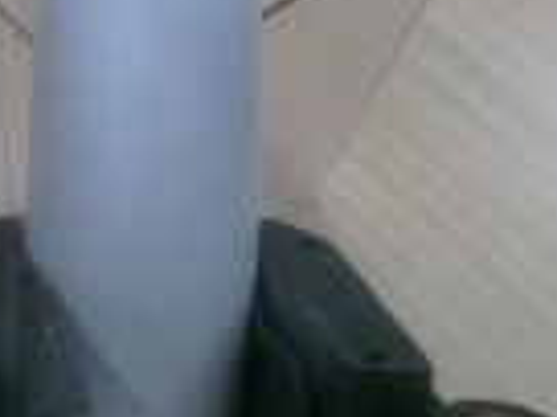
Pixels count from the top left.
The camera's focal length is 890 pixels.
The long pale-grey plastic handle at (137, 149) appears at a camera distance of 3 in.
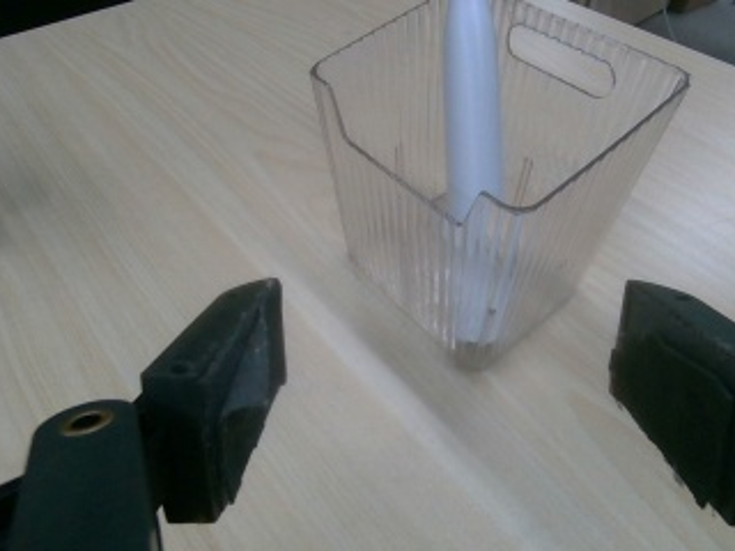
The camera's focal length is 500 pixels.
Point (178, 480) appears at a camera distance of 3 in.
